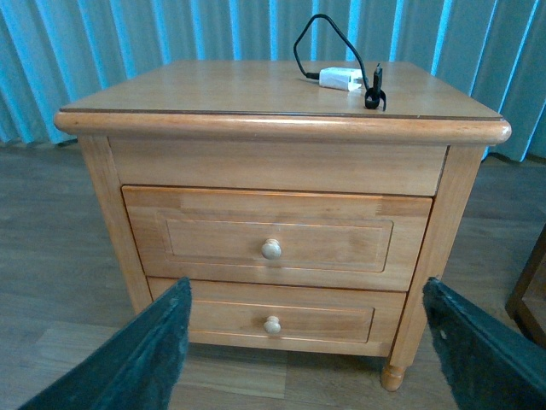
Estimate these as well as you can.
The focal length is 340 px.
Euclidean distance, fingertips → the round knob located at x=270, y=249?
approx. 318 mm
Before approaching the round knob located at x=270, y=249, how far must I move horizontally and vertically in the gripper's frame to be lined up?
12 mm to the left; 182 mm down
